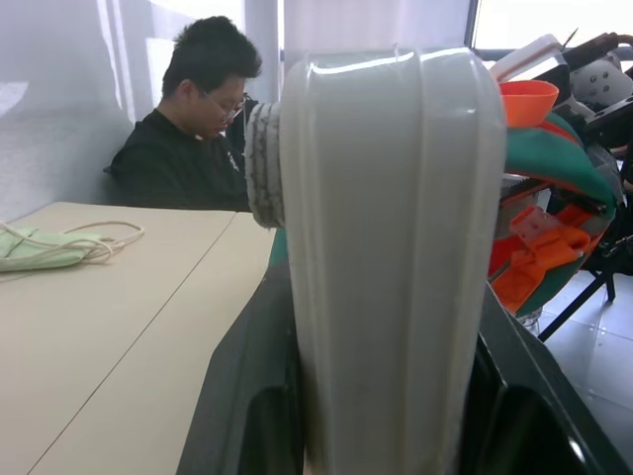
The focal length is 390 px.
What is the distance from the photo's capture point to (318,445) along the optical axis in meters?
0.065

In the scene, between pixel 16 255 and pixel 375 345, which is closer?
pixel 375 345

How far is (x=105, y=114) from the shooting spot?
3.001 ft

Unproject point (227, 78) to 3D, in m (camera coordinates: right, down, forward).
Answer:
(-0.214, -0.391, 0.949)

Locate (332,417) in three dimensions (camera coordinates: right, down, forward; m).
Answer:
(0.003, 0.029, 0.062)

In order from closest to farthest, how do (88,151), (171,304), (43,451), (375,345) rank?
(375,345) < (43,451) < (171,304) < (88,151)

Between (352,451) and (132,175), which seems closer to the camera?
(352,451)

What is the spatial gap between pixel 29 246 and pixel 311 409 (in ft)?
2.021

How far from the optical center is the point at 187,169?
3.229 ft

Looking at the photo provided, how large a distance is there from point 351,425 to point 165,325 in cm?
40.3

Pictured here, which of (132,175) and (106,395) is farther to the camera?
(132,175)

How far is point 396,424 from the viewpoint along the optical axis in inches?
2.40

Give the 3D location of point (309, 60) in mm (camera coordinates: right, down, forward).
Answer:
(-1, -29, 63)

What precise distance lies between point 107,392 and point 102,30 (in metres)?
0.870

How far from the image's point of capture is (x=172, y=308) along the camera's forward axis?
453 mm

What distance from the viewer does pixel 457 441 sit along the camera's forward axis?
6.2cm

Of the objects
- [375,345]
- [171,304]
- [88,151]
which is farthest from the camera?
[88,151]

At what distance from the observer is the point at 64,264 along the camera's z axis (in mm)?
519

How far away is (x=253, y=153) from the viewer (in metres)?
0.065

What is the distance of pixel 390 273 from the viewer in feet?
0.188

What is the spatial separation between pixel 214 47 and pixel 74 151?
395 mm

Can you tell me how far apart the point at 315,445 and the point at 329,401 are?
1.0 cm

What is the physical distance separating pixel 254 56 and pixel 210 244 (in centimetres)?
58.5
